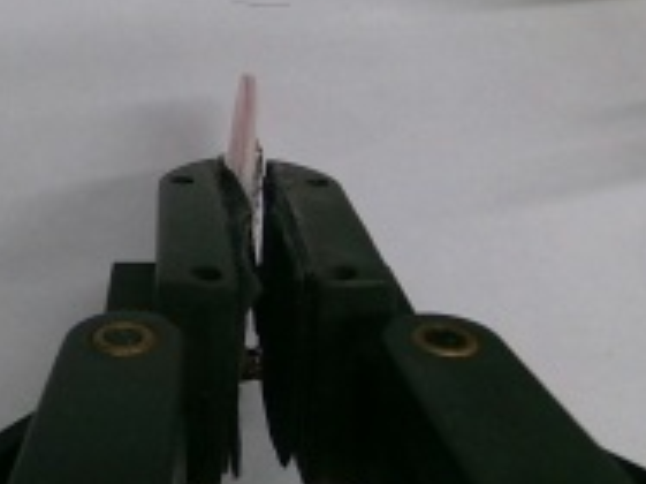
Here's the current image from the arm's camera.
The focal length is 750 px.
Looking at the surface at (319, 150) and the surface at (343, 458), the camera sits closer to the surface at (343, 458).
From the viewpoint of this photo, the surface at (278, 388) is 8.9 cm away.
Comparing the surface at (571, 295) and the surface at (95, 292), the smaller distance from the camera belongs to the surface at (95, 292).
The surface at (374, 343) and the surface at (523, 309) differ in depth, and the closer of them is the surface at (374, 343).
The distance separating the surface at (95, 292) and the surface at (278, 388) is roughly 3.3 cm.
